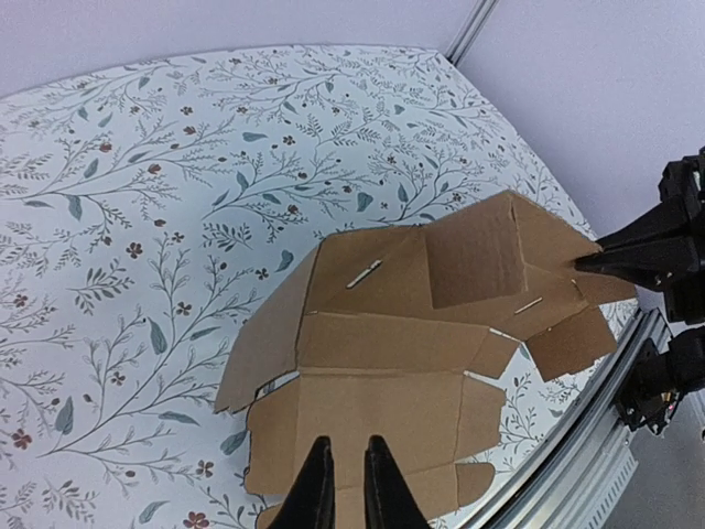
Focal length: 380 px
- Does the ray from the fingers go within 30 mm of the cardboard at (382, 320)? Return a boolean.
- false
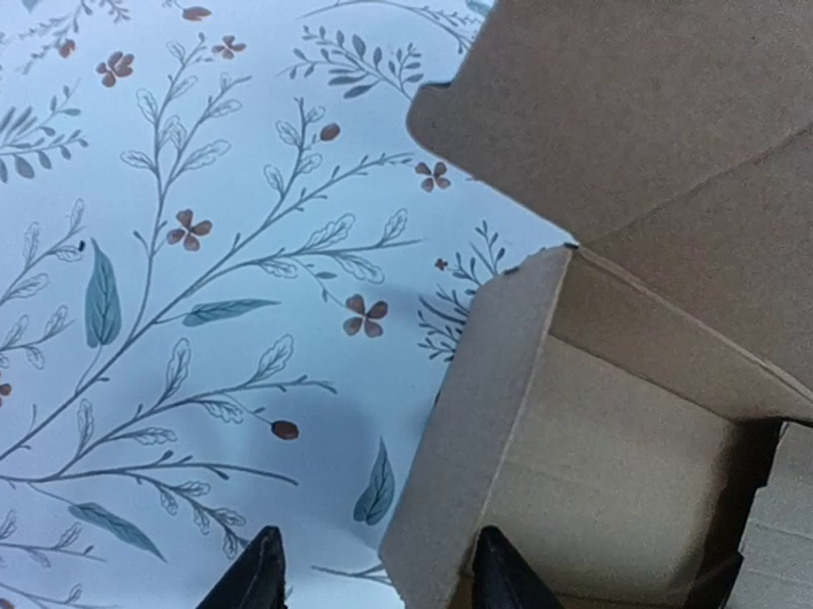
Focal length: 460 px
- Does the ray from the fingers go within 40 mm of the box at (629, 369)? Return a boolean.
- false
